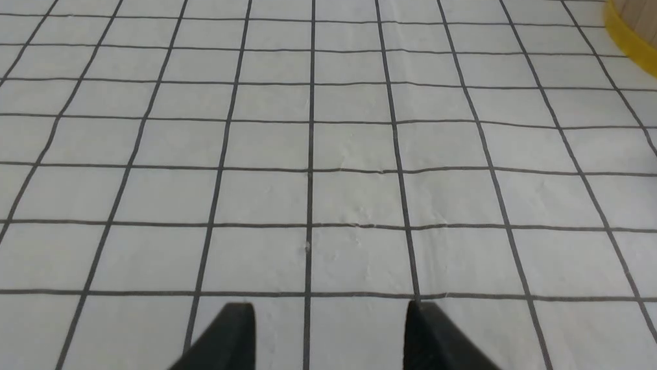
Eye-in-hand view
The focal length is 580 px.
Find out if pixel (x=394, y=117) is farther than 80 cm from the camera
A) Yes
B) No
B
Find out if pixel (x=424, y=34) is farther than 100 cm from the camera
A) No
B) Yes
A
Find out if pixel (x=111, y=354) is farther than 20 cm from the camera
A) Yes
B) No
A
Find out if pixel (x=508, y=40) is farther than 22 cm from the camera
A) Yes
B) No
A
Find out if pixel (x=169, y=125) is farther than 20 cm from the camera
A) Yes
B) No
A
Find out if pixel (x=182, y=310) is farther than 10 cm from the camera
A) Yes
B) No
A
